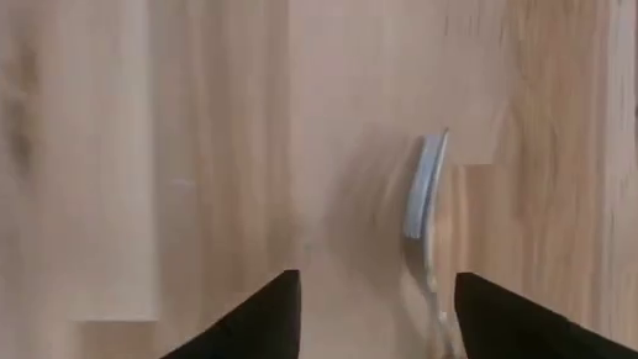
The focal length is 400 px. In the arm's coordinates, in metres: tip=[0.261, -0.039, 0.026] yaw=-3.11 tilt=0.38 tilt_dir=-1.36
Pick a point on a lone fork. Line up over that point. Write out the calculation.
Lone fork: pixel (421, 204)
Where the gripper would land: (386, 269)
Gap right in the image ~ 0.012 m
Gap up in the image ~ 0.024 m
Image right, in the arm's axes = (cos(yaw), sin(yaw)) = (cos(-3.11), sin(-3.11)) = (-1.000, -0.032)
Image up, in the arm's axes = (-sin(yaw), cos(yaw)) = (0.032, -1.000)
Move = gap right * image right + gap up * image up = 0.012 * (-1.000, -0.032) + 0.024 * (0.032, -1.000) = (-0.011, -0.024) m
Goal = tip + move = (0.261, -0.039) + (-0.011, -0.024) = (0.250, -0.063) m
Length of the move = sqrt((-0.011)**2 + (-0.024)**2) = 0.026 m
Lined up before moving (within 0.02 m)? 0.026 >= 0.02, so no
